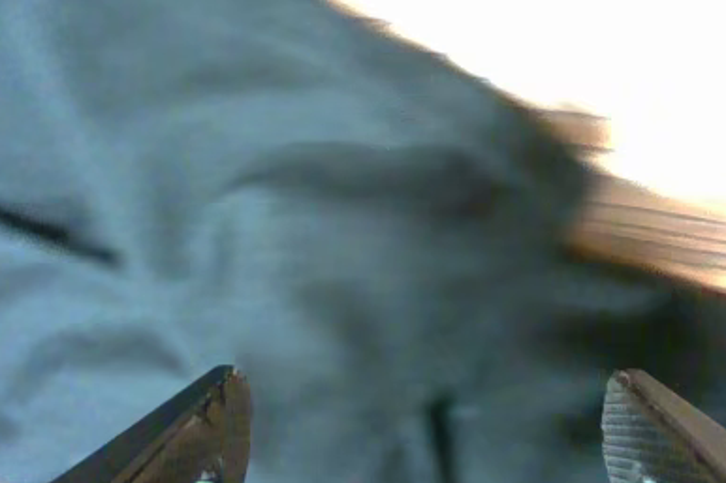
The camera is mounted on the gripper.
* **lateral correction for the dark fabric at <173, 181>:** left
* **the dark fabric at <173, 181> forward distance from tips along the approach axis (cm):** 12.3
